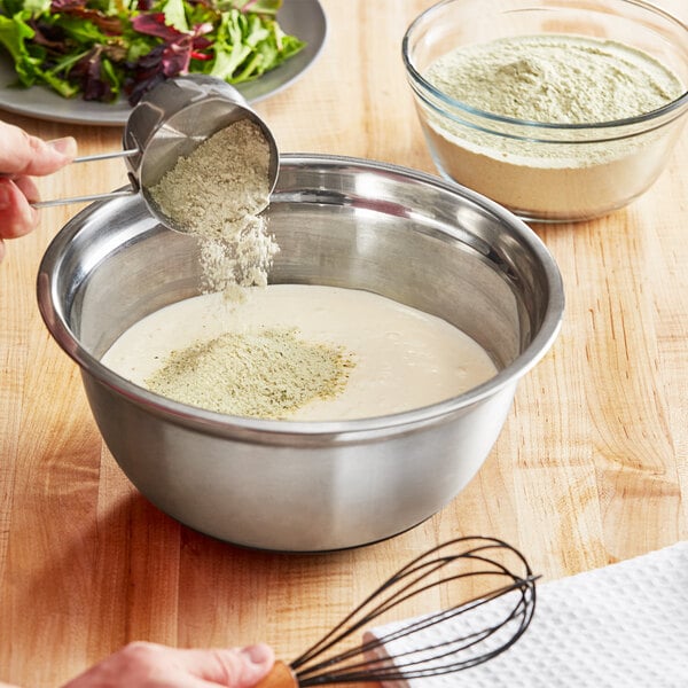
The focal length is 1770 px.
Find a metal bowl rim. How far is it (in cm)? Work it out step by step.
Position in the image: (312, 428)
Endpoints: (64, 350), (560, 304)
Size in pixels = sqrt((560 - 64)^2 + (350 - 304)^2) = 498 px
True size ≈ 21.2 cm
Distance = focal length * true size / size in pixels = 1770 * 21.2 / 498 = 75.3 cm
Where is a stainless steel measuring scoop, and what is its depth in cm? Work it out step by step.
Position in the image: (174, 134)
Endpoints: (34, 205), (241, 95)
Size in pixels = sqrt((241 - 34)^2 + (205 - 95)^2) = 234 px
True size ≈ 11.3 cm
Distance = focal length * true size / size in pixels = 1770 * 11.3 / 234 = 85.5 cm
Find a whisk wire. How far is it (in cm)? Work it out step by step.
Position in the image: (429, 653)
Endpoints: (296, 675), (532, 575)
Size in pixels = sqrt((532 - 296)^2 + (675 - 575)^2) = 256 px
True size ≈ 11.1 cm
Distance = focal length * true size / size in pixels = 1770 * 11.1 / 256 = 76.7 cm
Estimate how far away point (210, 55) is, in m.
1.132
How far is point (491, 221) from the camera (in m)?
0.880
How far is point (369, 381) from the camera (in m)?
0.879
